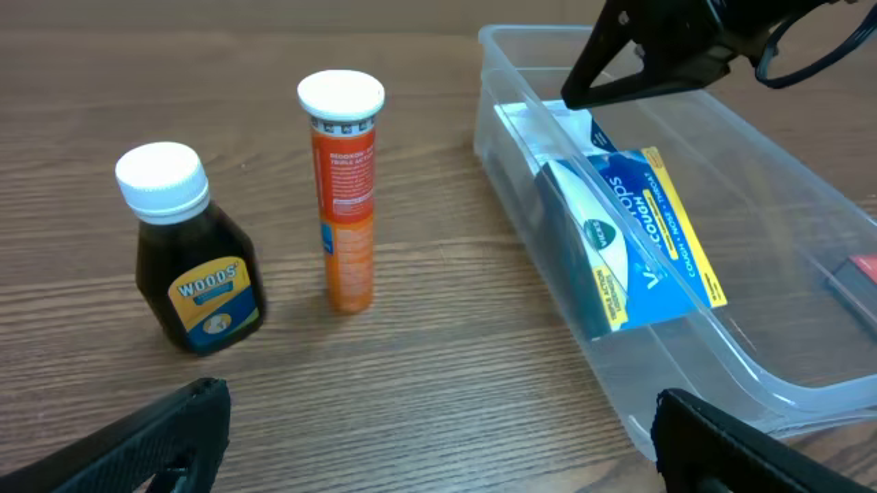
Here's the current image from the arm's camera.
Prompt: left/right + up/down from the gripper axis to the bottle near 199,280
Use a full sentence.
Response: To center the bottle near 199,280 on the tool axis, the gripper moves 4.2 inches to the left and 1.1 inches down.

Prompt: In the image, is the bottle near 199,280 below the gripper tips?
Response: No.

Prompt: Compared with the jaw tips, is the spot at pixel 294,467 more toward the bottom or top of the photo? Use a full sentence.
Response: The spot at pixel 294,467 is nearer the bottom of the photo than the jaw tips.

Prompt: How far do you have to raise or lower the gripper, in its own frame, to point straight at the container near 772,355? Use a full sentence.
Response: In the gripper frame, the vertical correction needed to align with the container near 772,355 is 4.3 inches down.

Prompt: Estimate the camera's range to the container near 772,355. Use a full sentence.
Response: The distance between the lens and the container near 772,355 is 10.9 inches.

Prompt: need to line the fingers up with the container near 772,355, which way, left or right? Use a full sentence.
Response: To reach the container near 772,355, the hand has to go right.

